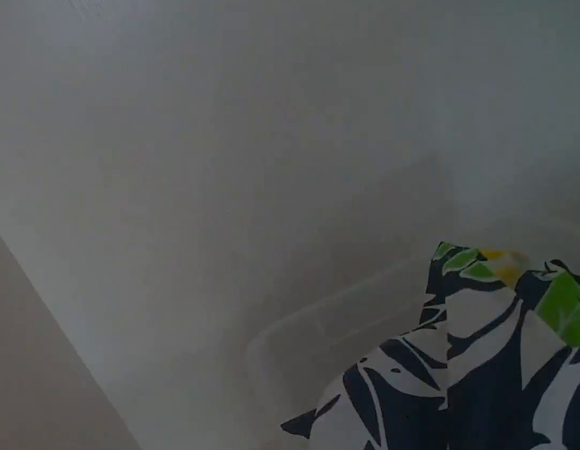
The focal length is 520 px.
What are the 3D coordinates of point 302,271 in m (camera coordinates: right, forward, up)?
(0.018, 0.629, -0.052)

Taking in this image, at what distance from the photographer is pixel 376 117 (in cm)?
61.4

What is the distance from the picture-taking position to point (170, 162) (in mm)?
554

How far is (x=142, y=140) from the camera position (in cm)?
54.1

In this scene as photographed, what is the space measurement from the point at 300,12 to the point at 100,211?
0.286 meters

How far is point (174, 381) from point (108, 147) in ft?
0.944

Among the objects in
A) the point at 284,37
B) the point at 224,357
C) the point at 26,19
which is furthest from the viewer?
the point at 224,357

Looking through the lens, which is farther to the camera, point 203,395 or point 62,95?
point 203,395

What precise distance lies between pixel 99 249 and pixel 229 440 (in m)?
0.312

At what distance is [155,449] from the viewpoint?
0.625m

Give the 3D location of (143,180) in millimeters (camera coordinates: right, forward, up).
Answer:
(-148, 550, 52)

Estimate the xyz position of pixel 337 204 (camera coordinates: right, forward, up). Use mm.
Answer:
(56, 624, 24)

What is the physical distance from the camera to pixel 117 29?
1.676 feet

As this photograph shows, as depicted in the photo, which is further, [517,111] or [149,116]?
[517,111]

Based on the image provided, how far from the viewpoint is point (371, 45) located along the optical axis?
1.952 ft

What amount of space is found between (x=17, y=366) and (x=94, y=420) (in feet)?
0.473

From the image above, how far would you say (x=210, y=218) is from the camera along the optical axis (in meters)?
0.581

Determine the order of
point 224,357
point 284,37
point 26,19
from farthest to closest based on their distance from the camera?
point 224,357
point 284,37
point 26,19

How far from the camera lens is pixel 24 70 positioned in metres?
0.489

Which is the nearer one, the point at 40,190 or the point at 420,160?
the point at 40,190

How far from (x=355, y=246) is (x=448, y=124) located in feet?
0.549

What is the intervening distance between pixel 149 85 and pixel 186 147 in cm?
7.2

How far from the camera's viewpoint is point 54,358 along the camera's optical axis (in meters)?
0.488
